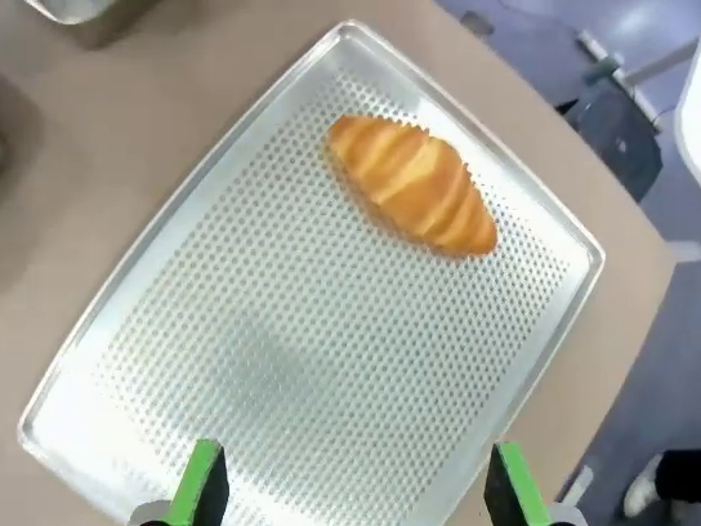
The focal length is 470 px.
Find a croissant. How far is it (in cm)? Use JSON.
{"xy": [411, 185], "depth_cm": 29.8}
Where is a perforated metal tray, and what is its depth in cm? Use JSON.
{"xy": [204, 387], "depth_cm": 31.1}
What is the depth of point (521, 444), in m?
0.371
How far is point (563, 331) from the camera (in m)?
0.367
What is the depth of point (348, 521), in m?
0.334
